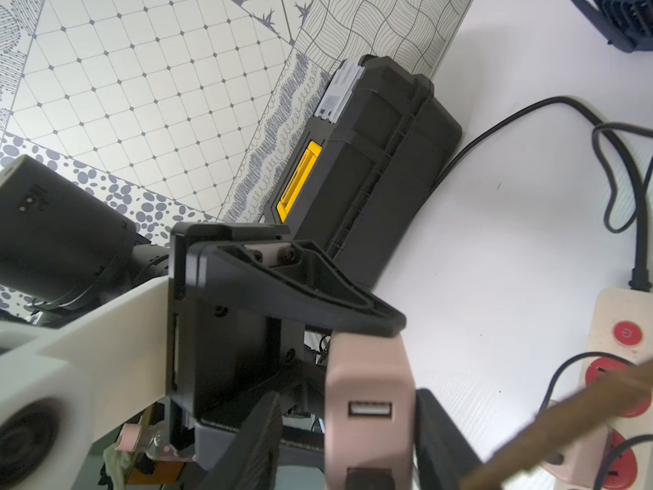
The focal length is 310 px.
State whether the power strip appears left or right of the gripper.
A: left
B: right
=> B: right
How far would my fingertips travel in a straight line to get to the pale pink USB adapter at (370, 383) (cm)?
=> 1.6 cm
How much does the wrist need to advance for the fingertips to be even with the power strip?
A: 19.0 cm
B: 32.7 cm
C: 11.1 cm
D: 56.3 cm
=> C: 11.1 cm
